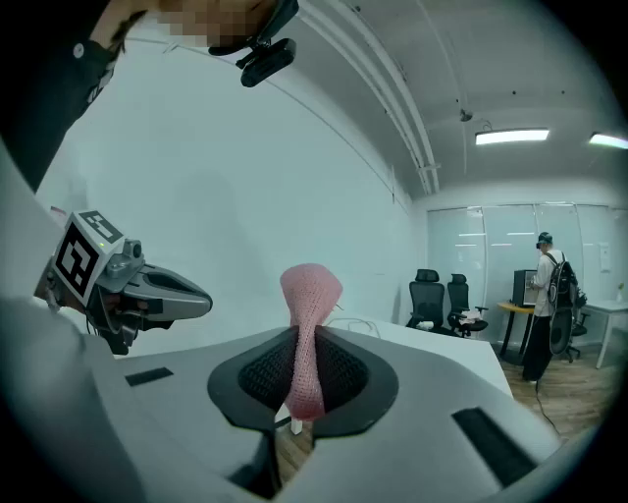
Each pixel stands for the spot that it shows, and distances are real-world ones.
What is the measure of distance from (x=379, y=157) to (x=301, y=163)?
1371mm

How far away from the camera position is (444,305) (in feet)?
6.672

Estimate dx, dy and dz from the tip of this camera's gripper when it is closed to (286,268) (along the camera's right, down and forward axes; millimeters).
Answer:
(-126, 24, 618)

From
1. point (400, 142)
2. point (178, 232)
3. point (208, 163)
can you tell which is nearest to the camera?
point (178, 232)

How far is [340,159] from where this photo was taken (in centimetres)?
104.0

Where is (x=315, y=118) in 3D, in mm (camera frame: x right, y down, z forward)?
(20, -976, 854)

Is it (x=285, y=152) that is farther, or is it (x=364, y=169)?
(x=364, y=169)

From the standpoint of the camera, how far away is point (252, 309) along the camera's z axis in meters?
0.604

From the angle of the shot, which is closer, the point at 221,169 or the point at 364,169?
the point at 221,169

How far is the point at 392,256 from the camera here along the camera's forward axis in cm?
173.0

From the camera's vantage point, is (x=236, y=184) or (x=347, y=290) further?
(x=347, y=290)

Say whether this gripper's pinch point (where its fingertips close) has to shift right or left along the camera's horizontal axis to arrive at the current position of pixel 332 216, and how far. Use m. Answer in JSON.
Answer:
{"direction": "right", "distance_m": 0.135}

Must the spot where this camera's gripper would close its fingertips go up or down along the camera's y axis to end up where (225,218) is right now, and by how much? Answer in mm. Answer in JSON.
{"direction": "up", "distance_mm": 193}

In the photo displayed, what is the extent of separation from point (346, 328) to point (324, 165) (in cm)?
104.0

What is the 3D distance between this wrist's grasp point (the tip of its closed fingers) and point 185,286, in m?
0.170

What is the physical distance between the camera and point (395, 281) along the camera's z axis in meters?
1.861

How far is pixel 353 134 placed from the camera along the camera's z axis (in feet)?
3.903

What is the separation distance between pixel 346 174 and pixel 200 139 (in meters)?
0.993

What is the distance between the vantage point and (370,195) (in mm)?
1344

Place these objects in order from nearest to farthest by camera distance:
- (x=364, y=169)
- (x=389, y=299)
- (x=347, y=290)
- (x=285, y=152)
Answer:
(x=285, y=152)
(x=347, y=290)
(x=364, y=169)
(x=389, y=299)

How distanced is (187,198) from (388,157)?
237.2cm

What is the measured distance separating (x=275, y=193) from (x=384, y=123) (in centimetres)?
253.5

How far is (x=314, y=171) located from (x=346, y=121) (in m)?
0.868

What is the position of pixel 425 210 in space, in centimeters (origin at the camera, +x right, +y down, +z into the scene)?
(225.9, -85.3, 249.6)

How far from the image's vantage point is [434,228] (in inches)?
93.30

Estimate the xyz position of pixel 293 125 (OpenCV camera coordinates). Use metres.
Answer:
(-0.116, -0.786, 0.740)

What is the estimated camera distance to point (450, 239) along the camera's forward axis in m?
2.135
